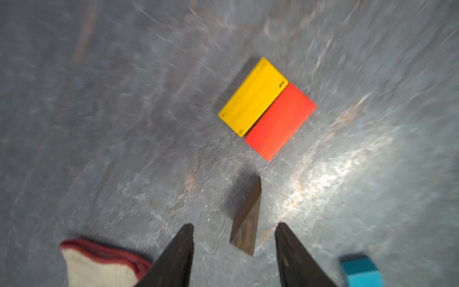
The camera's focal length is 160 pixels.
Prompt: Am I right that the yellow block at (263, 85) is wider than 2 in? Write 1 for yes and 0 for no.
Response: 0

